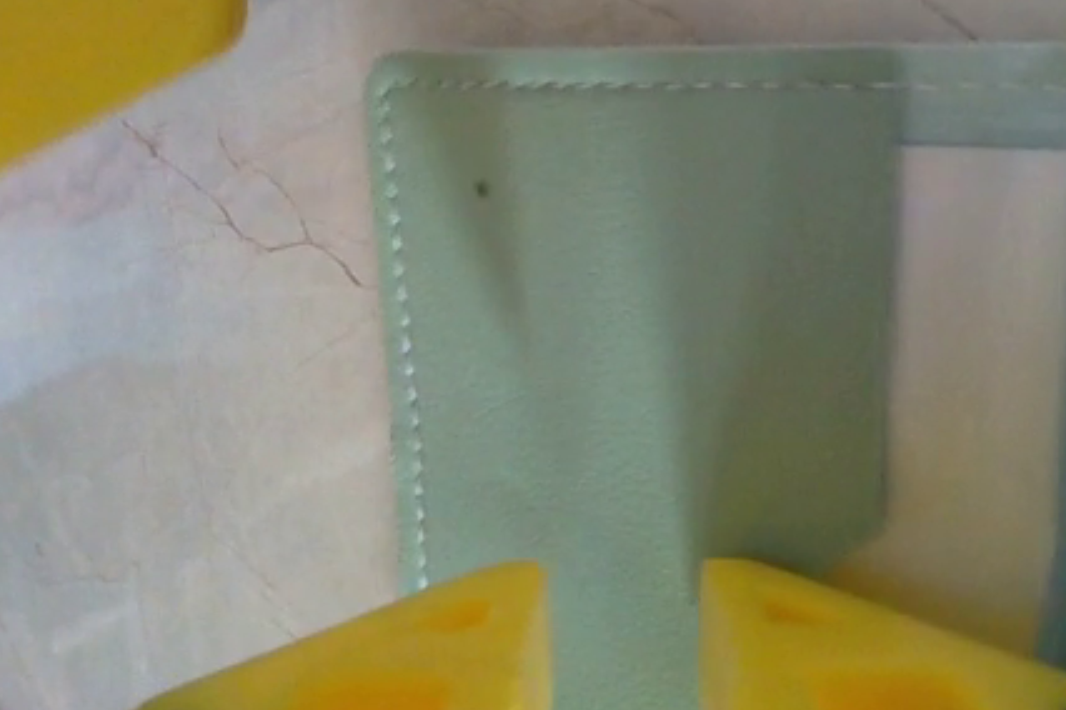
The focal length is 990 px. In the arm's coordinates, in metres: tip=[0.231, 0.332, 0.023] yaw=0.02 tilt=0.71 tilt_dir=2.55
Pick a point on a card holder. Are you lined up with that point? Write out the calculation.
Card holder: at (644, 288)
Spot straight below the gripper: (679, 574)
Gap right in the picture ≈ -0.002 m
Gap up in the picture ≈ 0.029 m
Picture right, in the arm's axes = (cos(yaw), sin(yaw)) = (cos(0.02), sin(0.02)) = (1.000, 0.020)
Picture up, in the arm's axes = (-sin(yaw), cos(yaw)) = (-0.020, 1.000)
Move = gap right × picture right + gap up × picture up = -0.002 × (1.000, 0.020) + 0.029 × (-0.020, 1.000) = (-0.003, 0.029) m
Goal = tip + move = (0.231, 0.332) + (-0.003, 0.029) = (0.228, 0.361) m
Distance to move = √((-0.003)² + 0.029²) = 0.029 m
Lined up (within 0.02 m)? 0.029 ≥ 0.02, so no
